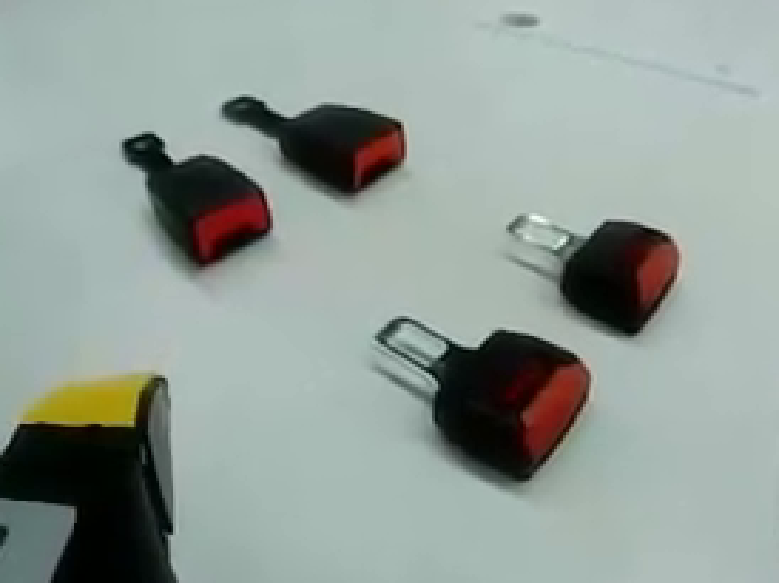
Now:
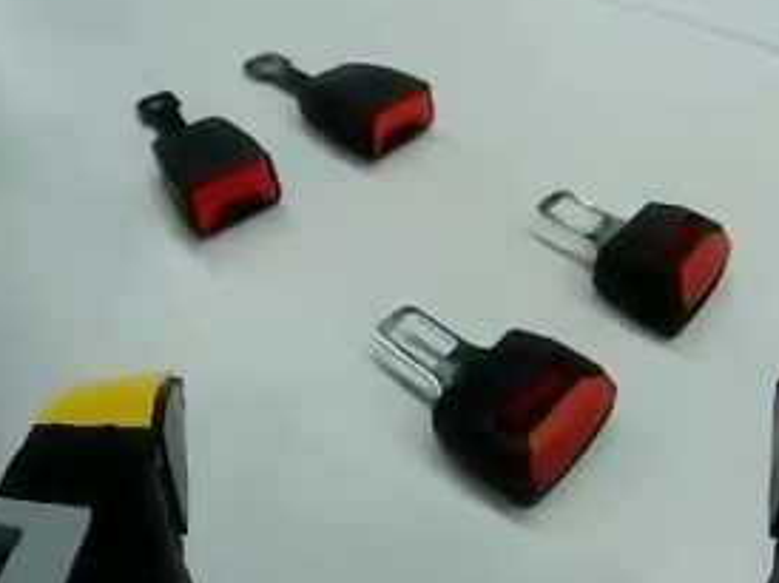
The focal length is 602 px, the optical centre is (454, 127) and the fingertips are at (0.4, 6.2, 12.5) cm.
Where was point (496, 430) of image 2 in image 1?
[492, 411]
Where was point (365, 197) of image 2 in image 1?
[347, 226]
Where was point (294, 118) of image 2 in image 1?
[274, 156]
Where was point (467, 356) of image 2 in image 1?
[458, 357]
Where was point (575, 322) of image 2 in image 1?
[548, 324]
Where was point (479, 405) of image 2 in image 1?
[474, 392]
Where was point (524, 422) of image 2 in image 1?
[516, 403]
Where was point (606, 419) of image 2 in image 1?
[584, 403]
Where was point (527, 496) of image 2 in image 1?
[522, 469]
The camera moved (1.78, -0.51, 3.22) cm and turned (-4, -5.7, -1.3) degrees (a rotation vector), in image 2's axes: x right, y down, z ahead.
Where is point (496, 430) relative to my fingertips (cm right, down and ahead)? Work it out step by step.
Match in image 1: (492, 411)
Lens distortion: large, but it mostly cancels out here
With the camera's turn undone = (492, 411) rotated by (4, 5.7, 1.3) degrees = (545, 365)
Parallax in y = 365 - 430 = -65 px
Pixels from centre = 365 - 127 = 238 px
Depth = (focal length * move down - pixels from centre * move ahead) / parallax = (602 * (-0.51) - 238 * 3.22) / (-65) = (-307.02 - 766.36) / (-65) = -1073.38 / (-65) = 16.5 cm
Right of the camera: about 1.3 cm
Down from the camera: about 9.1 cm
From the fingertips = (right, down, depth) - fingertips = (1.3, 9.1, 16.5) - (0.4, 6.2, 12.5) = (0.9, 2.9, 4.0) cm
If I closed now, would that point be between the fingertips? no
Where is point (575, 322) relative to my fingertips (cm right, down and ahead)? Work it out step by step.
Match in image 1: (548, 324)
Lens distortion: small
With the camera's turn undone = (548, 324) rotated by (4, 5.7, 1.3) degrees = (604, 285)
Parallax in y = 285 - 322 = -37 px
Pixels from centre = 285 - 127 = 158 px
Depth = (focal length * move down - pixels from centre * move ahead) / parallax = (602 * (-0.51) - 158 * 3.22) / (-37) = (-307.02 - 508.76) / (-37) = -815.78 / (-37) = 22.0 cm
Right of the camera: about 4.7 cm
Down from the camera: about 7.6 cm
From the fingertips = (right, down, depth) - fingertips = (4.7, 7.6, 22.0) - (0.4, 6.2, 12.5) = (4.3, 1.4, 9.5) cm
If I closed now, would that point be between the fingertips? no
